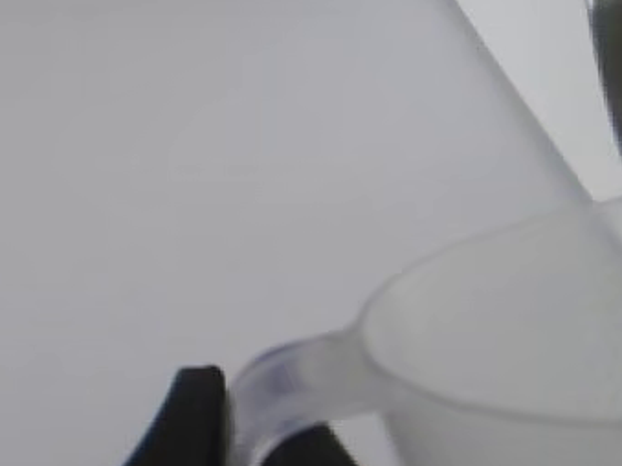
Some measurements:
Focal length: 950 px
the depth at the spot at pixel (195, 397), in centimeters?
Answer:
10.9 cm.
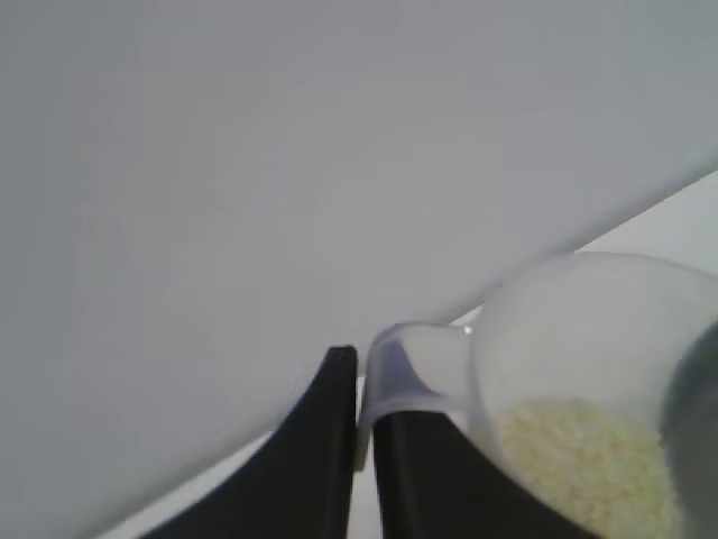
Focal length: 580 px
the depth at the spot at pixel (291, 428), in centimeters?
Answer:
8.7 cm.
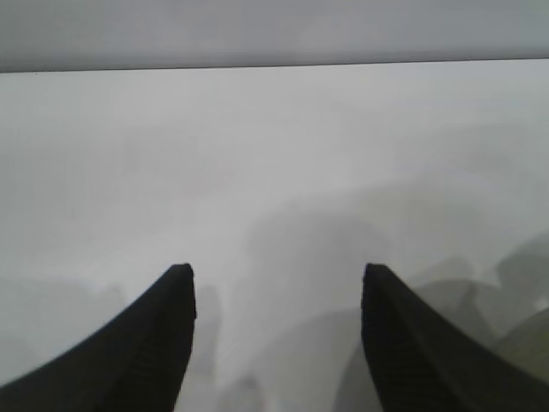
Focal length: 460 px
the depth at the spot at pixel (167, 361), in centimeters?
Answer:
9.8 cm.
